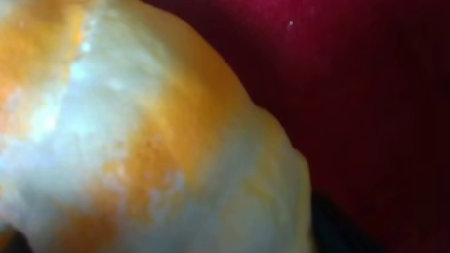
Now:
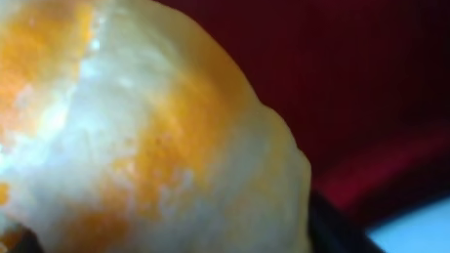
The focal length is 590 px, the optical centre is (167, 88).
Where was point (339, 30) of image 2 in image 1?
[409, 115]
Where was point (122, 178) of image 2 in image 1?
moved
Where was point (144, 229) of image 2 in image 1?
moved
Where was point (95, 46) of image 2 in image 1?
moved
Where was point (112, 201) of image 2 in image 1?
moved
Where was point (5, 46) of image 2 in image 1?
moved
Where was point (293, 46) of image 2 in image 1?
[343, 136]
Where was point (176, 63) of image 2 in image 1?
moved
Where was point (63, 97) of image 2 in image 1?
moved
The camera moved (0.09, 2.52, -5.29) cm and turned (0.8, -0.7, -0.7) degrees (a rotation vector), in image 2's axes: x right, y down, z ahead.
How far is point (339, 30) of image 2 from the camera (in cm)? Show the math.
Match in image 1: (409, 115)
Lens distortion: small
Corrected for the turn = (409, 115) rotated by (-0.8, 0.7, 0.7) degrees = (417, 126)
Disparity in y = 126 - 30 = 96 px
Pixels from centre = 126 - 88 = 38 px
Depth = (focal length * move down - pixels from centre * move ahead) / disparity = (590 * 2.52 - 38 * (-5.29)) / 96 = (1486.8 - (-201.02)) / 96 = 1687.82 / 96 = 17.6 cm
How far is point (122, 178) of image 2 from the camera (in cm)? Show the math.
Match in image 1: it moved, so can't triangulate
Estimated depth: about 8.1 cm
